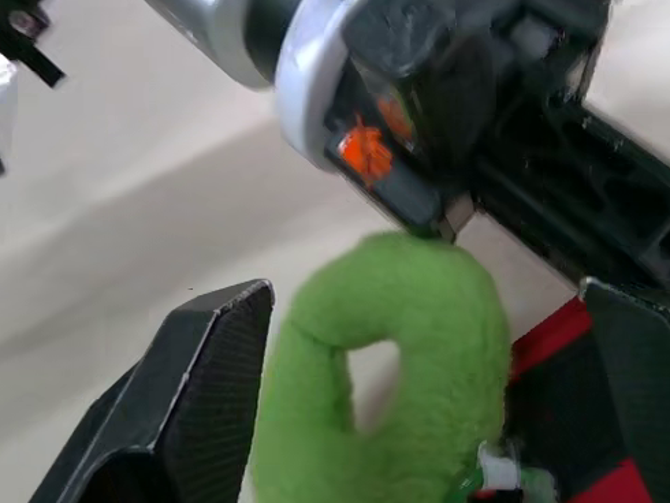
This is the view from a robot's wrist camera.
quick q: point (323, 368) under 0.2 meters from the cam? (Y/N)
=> Y
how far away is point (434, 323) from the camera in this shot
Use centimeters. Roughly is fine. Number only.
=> 12
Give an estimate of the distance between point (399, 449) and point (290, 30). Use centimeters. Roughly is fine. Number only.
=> 9
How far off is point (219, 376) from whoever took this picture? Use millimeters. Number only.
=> 72
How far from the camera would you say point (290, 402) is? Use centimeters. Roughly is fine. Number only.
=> 13
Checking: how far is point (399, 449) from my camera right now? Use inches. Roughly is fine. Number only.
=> 4
